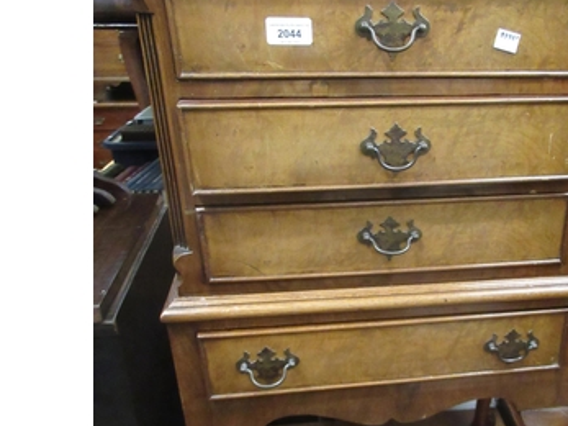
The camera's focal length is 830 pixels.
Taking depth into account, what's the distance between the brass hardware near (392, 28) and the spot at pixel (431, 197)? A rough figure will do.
The distance is about 186mm.
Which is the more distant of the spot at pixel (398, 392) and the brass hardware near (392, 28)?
The spot at pixel (398, 392) is the farther one.
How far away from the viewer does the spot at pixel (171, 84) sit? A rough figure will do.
The depth is 823mm.
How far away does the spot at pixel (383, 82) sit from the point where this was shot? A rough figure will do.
Close to 852mm.
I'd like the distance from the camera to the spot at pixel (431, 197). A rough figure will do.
It's roughly 912mm from the lens.
